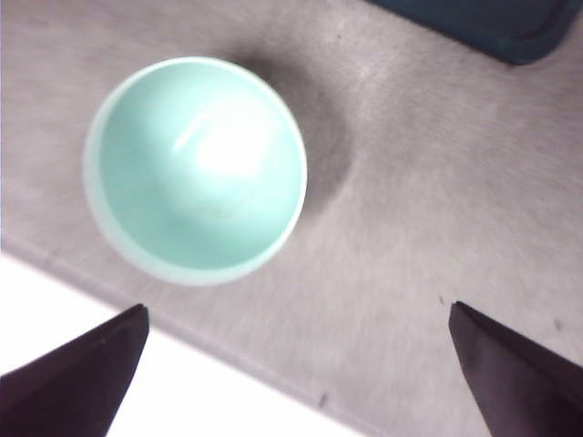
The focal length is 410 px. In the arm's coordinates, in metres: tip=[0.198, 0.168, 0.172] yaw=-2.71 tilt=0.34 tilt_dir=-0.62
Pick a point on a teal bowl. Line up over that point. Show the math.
Teal bowl: pixel (196, 168)
Where the gripper would land: (338, 245)
Offset right in the image ≈ -0.096 m
Offset up in the image ≈ 0.050 m
Image right, in the arm's axes = (cos(yaw), sin(yaw)) = (cos(-2.71), sin(-2.71)) = (-0.908, -0.418)
Image up, in the arm's axes = (-sin(yaw), cos(yaw)) = (0.418, -0.908)
Move = offset right × image right + offset up × image up = -0.096 × (-0.908, -0.418) + 0.050 × (0.418, -0.908) = (0.108, -0.005) m
Target = tip + move = (0.198, 0.168) + (0.108, -0.005) = (0.306, 0.163) m
Length of the move = √(0.108² + (-0.005)²) = 0.108 m
Lined up before moving (within 0.02 m)? 0.108 ≥ 0.02, so no
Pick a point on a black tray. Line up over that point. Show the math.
Black tray: pixel (492, 23)
Where the gripper would land: (338, 245)
Offset right in the image ≈ 0.086 m
Offset up in the image ≈ 0.135 m
Image right, in the arm's axes = (cos(yaw), sin(yaw)) = (cos(-2.71), sin(-2.71)) = (-0.908, -0.418)
Image up, in the arm's axes = (-sin(yaw), cos(yaw)) = (0.418, -0.908)
Move = offset right × image right + offset up × image up = 0.086 × (-0.908, -0.418) + 0.135 × (0.418, -0.908) = (-0.022, -0.159) m
Target = tip + move = (0.198, 0.168) + (-0.022, -0.159) = (0.176, 0.009) m
Length of the move = √((-0.022)² + (-0.159)²) = 0.161 m
Lined up before moving (within 0.02 m)? 0.161 ≥ 0.02, so no
